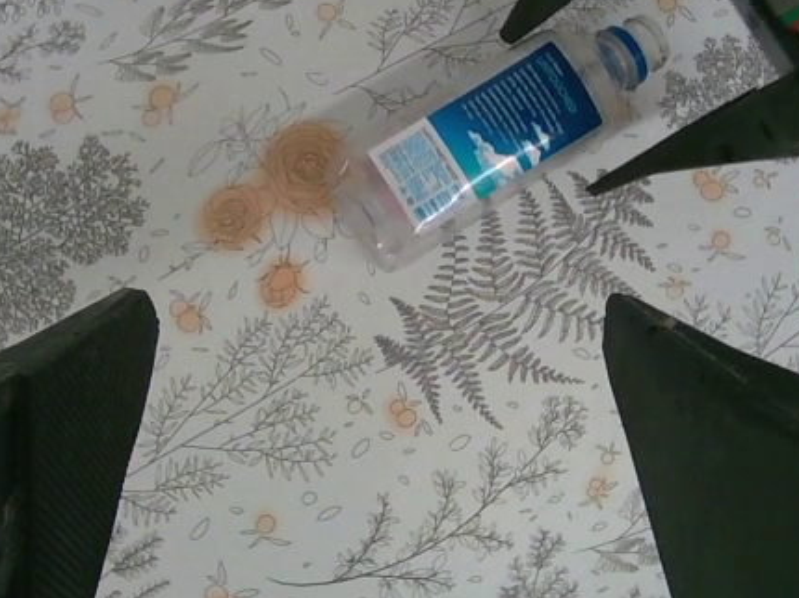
> Judging by the image, how wide do you think the bottle at pixel (417, 177) is (cm)?
That'd be about 5.3 centimetres.
> Give me the range from the camera to the blue label at pixel (528, 112). Answer in cm.
Roughly 29.6 centimetres.
> Before I do anything, I need to know how wide the blue label at pixel (528, 112) is. Answer in cm.
Just about 4.0 centimetres.
> bigger one? the bottle at pixel (417, 177) vs the blue label at pixel (528, 112)
Going with the bottle.
